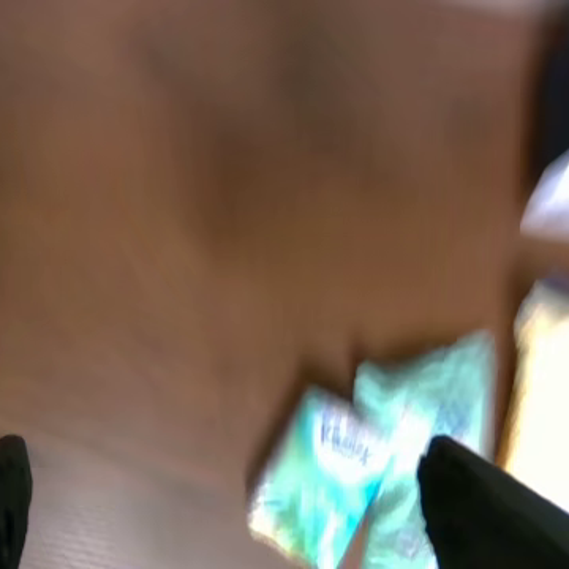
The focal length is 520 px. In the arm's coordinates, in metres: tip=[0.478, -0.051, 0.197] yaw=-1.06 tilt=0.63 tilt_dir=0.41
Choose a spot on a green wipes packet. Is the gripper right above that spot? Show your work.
Green wipes packet: at (316, 490)
Spot straight below the gripper: (192, 403)
Gap right in the picture ≈ 0.061 m
Gap up in the picture ≈ -0.040 m
Picture right, in the arm's axes = (cos(yaw), sin(yaw)) = (cos(-1.06), sin(-1.06)) = (0.489, -0.872)
Picture up, in the arm's axes = (-sin(yaw), cos(yaw)) = (0.872, 0.489)
Move = gap right · picture right + gap up · picture up = 0.061 · (0.489, -0.872) + (-0.040) · (0.872, 0.489) = (-0.005, -0.073) m
New position = tip + move = (0.478, -0.051) + (-0.005, -0.073) = (0.473, -0.124) m
Length of the move = √((-0.005)² + (-0.073)²) = 0.073 m
Lined up (within 0.02 m)? 0.073 ≥ 0.02, so no
